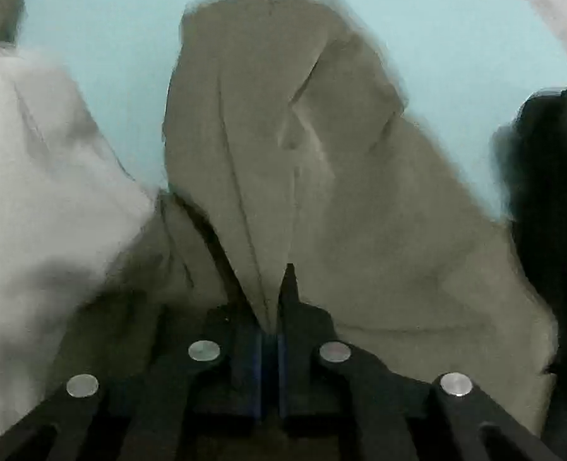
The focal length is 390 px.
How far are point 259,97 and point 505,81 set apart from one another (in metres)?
0.274

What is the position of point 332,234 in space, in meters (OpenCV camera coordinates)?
(0.018, 0.002, 0.143)

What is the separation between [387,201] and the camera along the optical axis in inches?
5.91

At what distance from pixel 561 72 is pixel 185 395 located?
51.9cm

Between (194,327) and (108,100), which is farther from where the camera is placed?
(108,100)

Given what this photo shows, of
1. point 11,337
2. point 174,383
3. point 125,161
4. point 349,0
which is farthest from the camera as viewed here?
point 349,0

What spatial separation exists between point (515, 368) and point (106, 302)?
0.160 m

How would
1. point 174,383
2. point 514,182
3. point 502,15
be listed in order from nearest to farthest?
point 174,383 < point 514,182 < point 502,15

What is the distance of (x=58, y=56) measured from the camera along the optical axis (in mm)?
176

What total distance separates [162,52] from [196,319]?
154 millimetres

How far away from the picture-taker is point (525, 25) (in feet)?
1.315

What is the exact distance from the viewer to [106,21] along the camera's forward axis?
0.196 metres

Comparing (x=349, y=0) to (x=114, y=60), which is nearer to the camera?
(x=114, y=60)

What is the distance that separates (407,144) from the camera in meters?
0.162

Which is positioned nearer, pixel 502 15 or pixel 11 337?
pixel 11 337

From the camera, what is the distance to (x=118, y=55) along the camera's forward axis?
0.188 metres

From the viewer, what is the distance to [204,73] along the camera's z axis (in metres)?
0.146

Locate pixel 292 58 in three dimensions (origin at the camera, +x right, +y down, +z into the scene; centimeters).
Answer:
(0.4, -7.2, 15.2)

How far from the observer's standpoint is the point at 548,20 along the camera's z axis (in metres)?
1.043

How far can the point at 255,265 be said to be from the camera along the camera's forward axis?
120mm

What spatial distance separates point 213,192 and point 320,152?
0.049 meters

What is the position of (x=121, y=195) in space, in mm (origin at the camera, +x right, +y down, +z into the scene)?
(-59, -12, 133)
